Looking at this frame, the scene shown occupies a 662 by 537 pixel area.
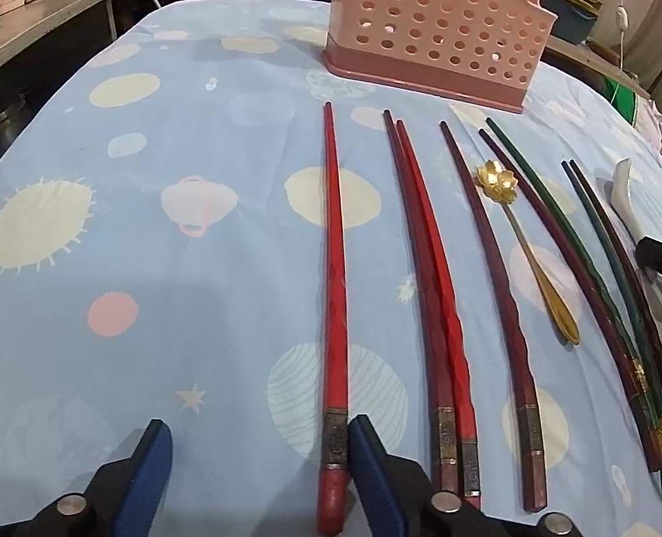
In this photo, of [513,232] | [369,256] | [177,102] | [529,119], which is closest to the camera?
[369,256]

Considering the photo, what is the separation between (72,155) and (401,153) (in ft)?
0.62

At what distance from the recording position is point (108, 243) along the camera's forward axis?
0.501ft

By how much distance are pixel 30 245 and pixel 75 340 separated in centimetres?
6.2

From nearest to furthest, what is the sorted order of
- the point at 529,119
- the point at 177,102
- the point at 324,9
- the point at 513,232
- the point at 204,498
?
1. the point at 204,498
2. the point at 513,232
3. the point at 177,102
4. the point at 529,119
5. the point at 324,9

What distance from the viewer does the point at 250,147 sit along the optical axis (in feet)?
0.68

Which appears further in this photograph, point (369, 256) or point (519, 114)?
point (519, 114)

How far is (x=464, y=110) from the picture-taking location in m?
0.29

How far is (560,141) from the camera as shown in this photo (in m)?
0.30

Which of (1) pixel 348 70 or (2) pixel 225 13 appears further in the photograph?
(2) pixel 225 13

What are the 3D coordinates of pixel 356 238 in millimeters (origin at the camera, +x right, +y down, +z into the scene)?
(11, -13, 176)

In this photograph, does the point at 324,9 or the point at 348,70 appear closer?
the point at 348,70

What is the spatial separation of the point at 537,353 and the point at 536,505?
6.4cm

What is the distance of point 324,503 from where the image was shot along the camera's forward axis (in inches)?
4.05

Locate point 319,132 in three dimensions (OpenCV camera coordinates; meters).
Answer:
(-0.004, -0.079, 0.227)

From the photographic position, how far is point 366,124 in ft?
0.79

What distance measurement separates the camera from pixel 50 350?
4.62 inches

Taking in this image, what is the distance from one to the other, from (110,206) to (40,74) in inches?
19.52

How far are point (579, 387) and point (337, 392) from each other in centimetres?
11.1

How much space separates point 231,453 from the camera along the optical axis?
109 millimetres

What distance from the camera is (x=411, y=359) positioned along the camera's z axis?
14.2 centimetres

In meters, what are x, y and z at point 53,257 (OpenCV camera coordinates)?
(-0.117, -0.008, 0.143)

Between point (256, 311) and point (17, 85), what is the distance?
21.82 inches
